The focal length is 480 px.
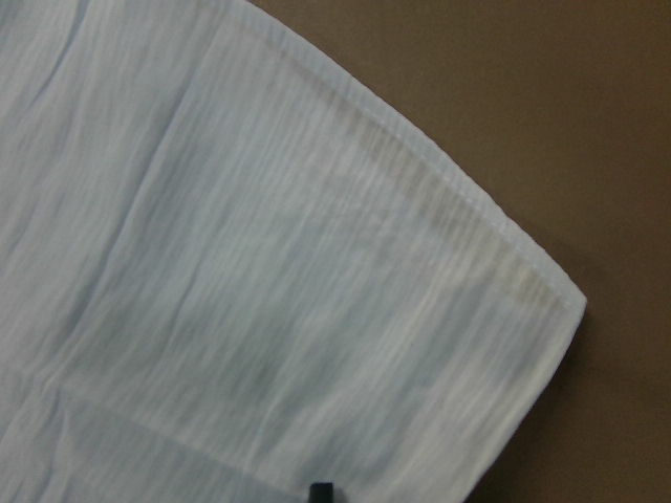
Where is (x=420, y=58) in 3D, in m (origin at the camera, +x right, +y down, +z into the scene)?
(0.029, -0.067, 0.169)

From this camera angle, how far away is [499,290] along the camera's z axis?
15.6 cm

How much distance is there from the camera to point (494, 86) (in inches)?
6.44

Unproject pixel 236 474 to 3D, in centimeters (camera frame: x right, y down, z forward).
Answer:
(-3.4, 7.6, 16.5)

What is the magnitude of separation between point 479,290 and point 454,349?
0.068 ft

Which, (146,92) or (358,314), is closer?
(358,314)

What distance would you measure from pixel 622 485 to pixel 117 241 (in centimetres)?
18.6

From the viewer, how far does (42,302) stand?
0.183m

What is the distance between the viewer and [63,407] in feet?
0.583

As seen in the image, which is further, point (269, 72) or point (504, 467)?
point (269, 72)

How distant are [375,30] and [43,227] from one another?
0.145 meters

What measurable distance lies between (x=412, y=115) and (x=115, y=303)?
0.414 ft

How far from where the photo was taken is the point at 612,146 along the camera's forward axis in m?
0.155

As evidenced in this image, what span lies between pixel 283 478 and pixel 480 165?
0.405 ft

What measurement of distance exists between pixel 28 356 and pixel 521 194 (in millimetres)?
187

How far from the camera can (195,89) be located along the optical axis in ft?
0.596

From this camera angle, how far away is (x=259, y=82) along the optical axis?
0.178 metres

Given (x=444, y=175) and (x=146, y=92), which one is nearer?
(x=444, y=175)

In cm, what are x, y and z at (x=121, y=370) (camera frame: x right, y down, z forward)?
(-7.8, 4.4, 17.5)

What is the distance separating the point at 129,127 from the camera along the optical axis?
183 mm

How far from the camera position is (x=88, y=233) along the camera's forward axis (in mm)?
182
